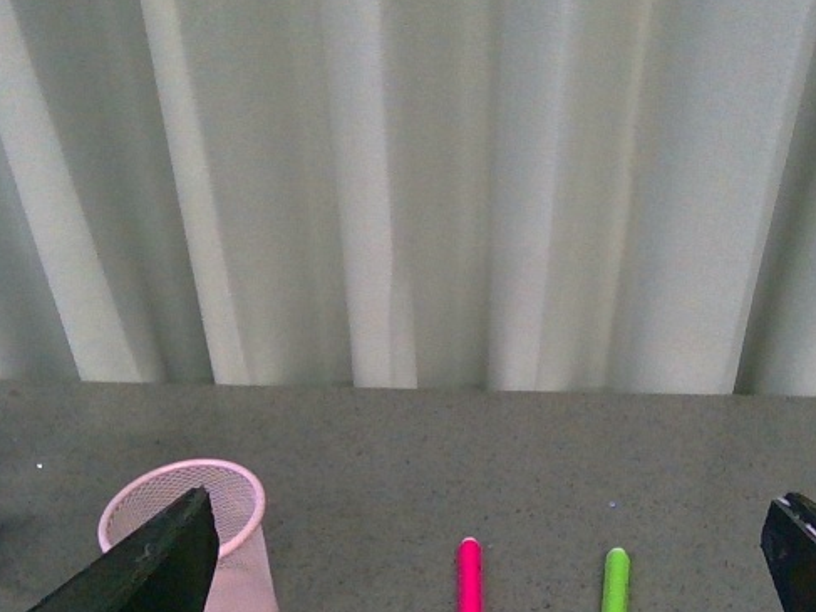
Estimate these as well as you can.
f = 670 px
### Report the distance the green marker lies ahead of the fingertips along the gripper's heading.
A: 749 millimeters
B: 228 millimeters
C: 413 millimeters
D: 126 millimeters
B

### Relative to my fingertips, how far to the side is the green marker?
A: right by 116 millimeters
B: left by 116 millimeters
A

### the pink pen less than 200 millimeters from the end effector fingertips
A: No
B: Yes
A

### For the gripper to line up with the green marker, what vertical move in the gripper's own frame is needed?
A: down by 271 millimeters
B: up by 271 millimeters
A

